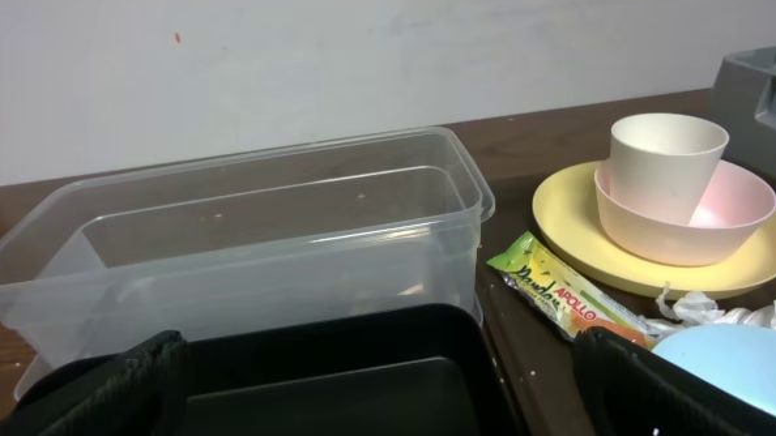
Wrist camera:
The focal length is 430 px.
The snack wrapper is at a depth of 30.1 centimetres.
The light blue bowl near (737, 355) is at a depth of 21.8 centimetres.
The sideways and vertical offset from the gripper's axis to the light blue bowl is 18.7 centimetres right and 9.5 centimetres down.
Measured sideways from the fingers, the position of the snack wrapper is 13.0 centimetres right.
